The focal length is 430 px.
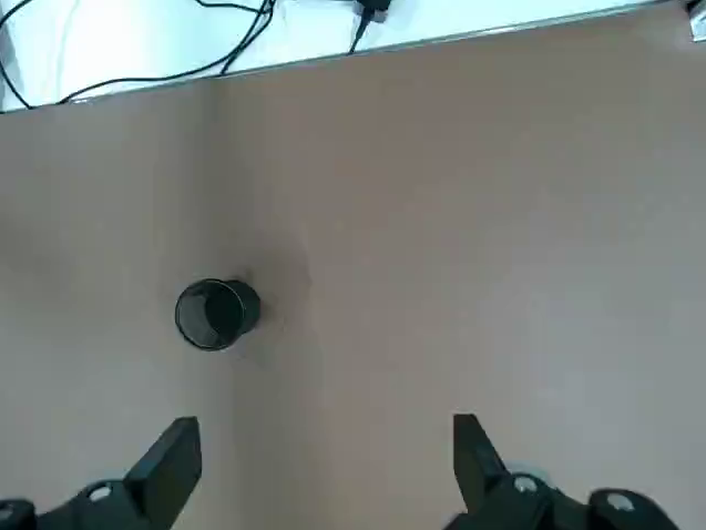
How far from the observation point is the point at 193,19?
64.1cm

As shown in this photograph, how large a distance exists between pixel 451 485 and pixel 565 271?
34.7 centimetres

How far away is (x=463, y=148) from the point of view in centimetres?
61.9

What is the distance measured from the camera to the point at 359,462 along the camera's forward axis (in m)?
0.613

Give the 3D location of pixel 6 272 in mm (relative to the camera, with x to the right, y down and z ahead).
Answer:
(-518, 11, 637)

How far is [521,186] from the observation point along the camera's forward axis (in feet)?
2.016

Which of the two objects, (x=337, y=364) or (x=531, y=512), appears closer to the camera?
(x=531, y=512)

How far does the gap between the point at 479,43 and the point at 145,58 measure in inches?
19.53

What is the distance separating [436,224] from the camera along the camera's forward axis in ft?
2.027

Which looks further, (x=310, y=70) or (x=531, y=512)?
(x=310, y=70)

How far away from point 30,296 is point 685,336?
954 mm

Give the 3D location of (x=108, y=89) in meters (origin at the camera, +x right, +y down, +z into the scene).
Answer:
(-0.368, -0.264, 0.642)

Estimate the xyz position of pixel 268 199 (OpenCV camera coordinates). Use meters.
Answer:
(-0.123, -0.096, 0.627)

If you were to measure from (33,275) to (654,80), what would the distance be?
95.0 centimetres

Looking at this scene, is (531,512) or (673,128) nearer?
(531,512)

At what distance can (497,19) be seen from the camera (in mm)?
628

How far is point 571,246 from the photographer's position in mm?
610

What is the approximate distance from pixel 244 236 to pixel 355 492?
1.322ft

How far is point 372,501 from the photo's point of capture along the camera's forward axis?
2.005ft

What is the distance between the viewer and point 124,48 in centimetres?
64.3

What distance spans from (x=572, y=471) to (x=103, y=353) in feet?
2.297
